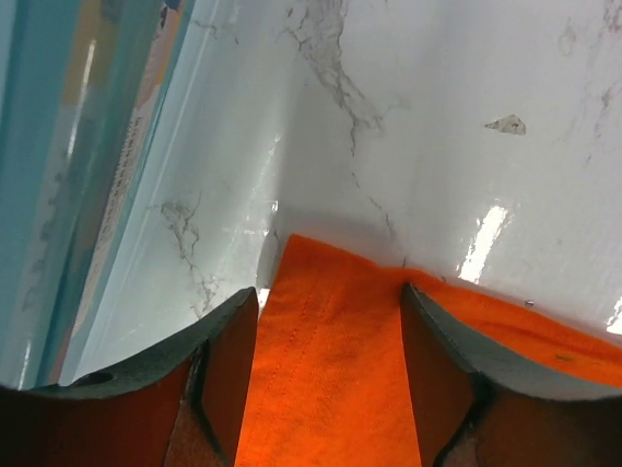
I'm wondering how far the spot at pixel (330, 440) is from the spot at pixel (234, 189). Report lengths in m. Just about 0.114 m.
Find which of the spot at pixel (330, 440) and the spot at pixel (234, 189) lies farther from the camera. The spot at pixel (330, 440), by depth.
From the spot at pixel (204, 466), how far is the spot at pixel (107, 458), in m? About 0.036 m, straight-line.
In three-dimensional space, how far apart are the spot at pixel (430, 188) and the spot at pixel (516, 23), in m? Roughly 0.051 m in a straight line.
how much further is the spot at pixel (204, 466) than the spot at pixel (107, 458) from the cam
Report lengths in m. I'd say 0.031 m.
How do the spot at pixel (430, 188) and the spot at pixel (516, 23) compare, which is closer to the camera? Should be the spot at pixel (516, 23).
